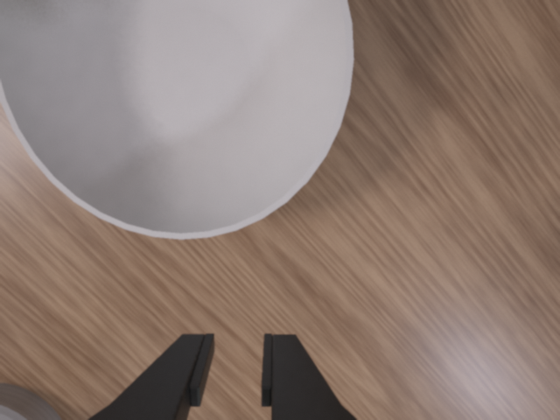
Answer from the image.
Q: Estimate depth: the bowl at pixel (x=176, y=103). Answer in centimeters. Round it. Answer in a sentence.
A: The estimated depth of the bowl at pixel (x=176, y=103) from the camera is 20 cm.
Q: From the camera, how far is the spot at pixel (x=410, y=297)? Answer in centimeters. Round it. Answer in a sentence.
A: Relative to the camera, the spot at pixel (x=410, y=297) sits at a depth of 22 cm.
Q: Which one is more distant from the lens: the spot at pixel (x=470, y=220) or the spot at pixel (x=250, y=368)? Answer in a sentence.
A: Of the spot at pixel (x=470, y=220) and the spot at pixel (x=250, y=368), the camera is farther from the spot at pixel (x=250, y=368).
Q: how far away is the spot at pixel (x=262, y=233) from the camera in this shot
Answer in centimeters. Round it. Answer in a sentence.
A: The estimated depth of the spot at pixel (x=262, y=233) from the camera is 22 cm.
